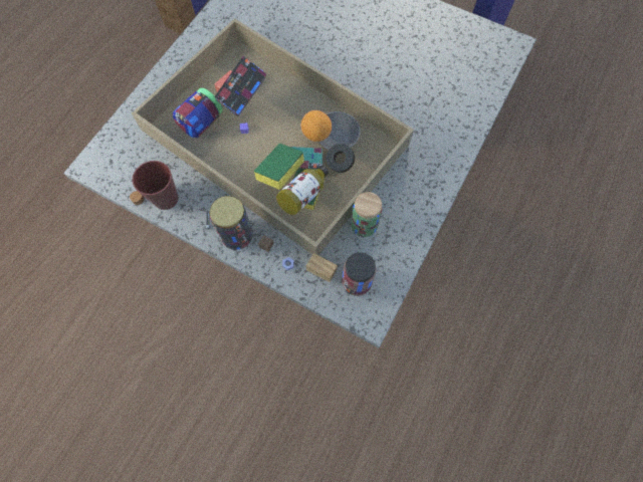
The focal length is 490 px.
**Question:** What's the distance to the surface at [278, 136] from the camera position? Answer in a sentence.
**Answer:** I'd say 1.32 meters.

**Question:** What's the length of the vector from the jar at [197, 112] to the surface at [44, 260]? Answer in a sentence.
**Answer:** That's roughly 1.37 meters.

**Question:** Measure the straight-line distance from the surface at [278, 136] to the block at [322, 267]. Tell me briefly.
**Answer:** 0.40 meters or so.

